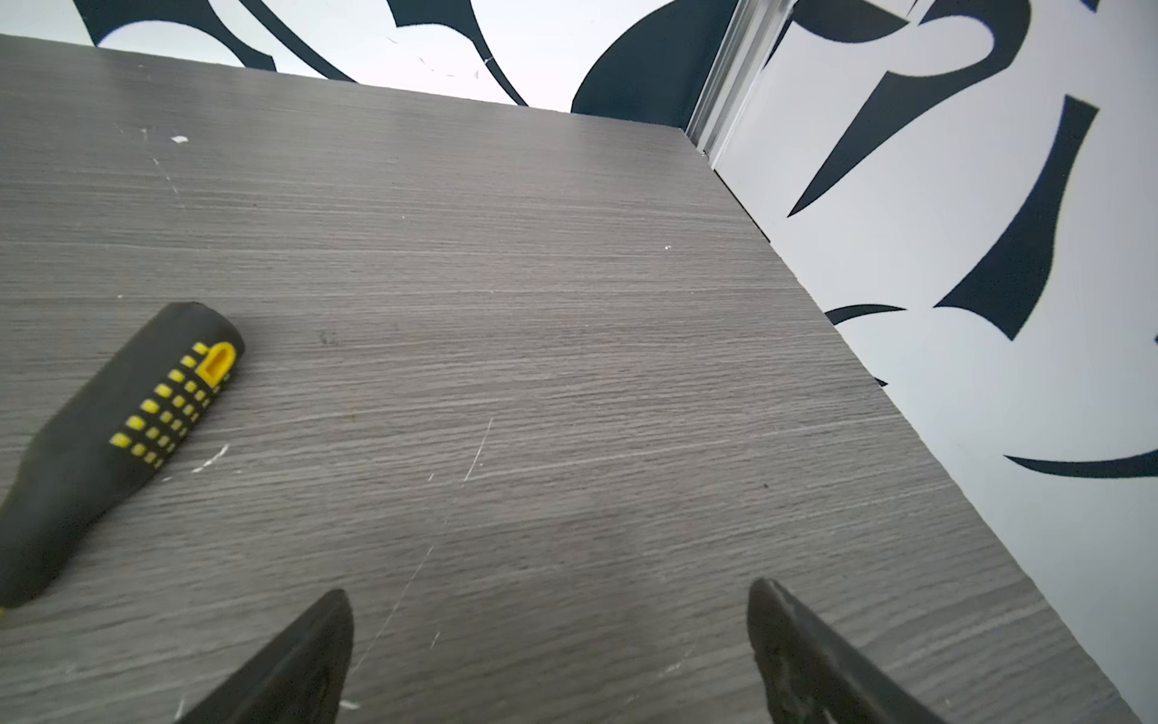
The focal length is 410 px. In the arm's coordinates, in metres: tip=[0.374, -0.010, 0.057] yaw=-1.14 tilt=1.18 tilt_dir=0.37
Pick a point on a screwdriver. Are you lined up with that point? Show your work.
Screwdriver: at (114, 433)
Where the gripper would land if it went straight down: (533, 631)
Offset right in the image ≈ -0.129 m
Offset up in the image ≈ 0.041 m
Image right, in the arm's axes = (cos(yaw), sin(yaw)) = (cos(-1.14), sin(-1.14)) = (0.418, -0.909)
Image up, in the arm's axes = (-sin(yaw), cos(yaw)) = (0.909, 0.418)
Move = offset right * image right + offset up * image up = -0.129 * (0.418, -0.909) + 0.041 * (0.909, 0.418) = (-0.017, 0.134) m
Goal = tip + move = (0.374, -0.010) + (-0.017, 0.134) = (0.357, 0.124) m
Length of the move = sqrt((-0.017)^2 + 0.134^2) = 0.135 m
Lined up (within 0.02 m)? 0.135 >= 0.02, so no
